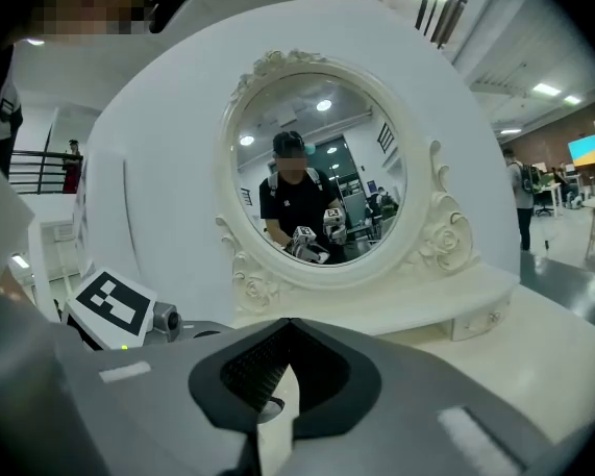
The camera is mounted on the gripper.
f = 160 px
### The surface at (197, 325) and the surface at (264, 241): which is further from the camera? Reply in plain English.
Measured from the camera, the farther of the surface at (197, 325) and the surface at (264, 241) is the surface at (264, 241).

### What depth does the camera see the surface at (289, 280) at? Report lengths in cm. Roughly is fine. Reply in plain English.
The estimated depth of the surface at (289, 280) from the camera is 39 centimetres.

### Is it the surface at (425, 233) or the surface at (251, 102) that's farther from the camera? Reply in plain English.
Comparing the surface at (251, 102) and the surface at (425, 233), the more distant object is the surface at (251, 102).

